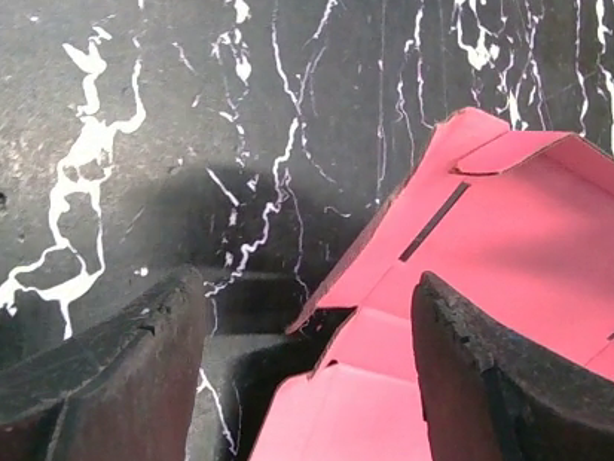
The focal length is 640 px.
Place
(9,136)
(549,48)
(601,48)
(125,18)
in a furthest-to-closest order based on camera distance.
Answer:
(601,48) > (549,48) > (125,18) > (9,136)

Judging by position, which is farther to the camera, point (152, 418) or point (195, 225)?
point (195, 225)

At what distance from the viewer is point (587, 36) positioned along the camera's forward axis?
0.37 m

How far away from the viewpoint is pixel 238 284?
0.767 feet

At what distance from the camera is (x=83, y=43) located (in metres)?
0.20

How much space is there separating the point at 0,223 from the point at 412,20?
0.630 ft

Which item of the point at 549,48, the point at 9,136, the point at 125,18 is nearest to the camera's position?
the point at 9,136

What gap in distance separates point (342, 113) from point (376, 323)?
0.286 feet

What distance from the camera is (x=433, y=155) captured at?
0.17 metres

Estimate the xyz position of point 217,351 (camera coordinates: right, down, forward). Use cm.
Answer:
(-3.1, 4.2, 22.9)

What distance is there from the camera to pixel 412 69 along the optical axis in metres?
0.28

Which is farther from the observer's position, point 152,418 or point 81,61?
point 81,61

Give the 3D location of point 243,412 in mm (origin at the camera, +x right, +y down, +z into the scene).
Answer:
(-23, 65, 234)

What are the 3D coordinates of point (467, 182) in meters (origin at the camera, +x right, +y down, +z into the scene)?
(0.049, -0.015, 0.196)

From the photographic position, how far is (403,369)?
0.25m

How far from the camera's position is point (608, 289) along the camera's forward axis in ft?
0.76

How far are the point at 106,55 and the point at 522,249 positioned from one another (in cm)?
15.2

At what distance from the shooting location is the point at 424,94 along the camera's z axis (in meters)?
0.29

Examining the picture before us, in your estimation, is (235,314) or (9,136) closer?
(9,136)

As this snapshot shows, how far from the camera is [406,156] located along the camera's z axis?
28.4 centimetres

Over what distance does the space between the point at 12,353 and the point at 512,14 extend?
28.0cm

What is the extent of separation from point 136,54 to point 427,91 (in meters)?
0.14

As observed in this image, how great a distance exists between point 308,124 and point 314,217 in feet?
0.12
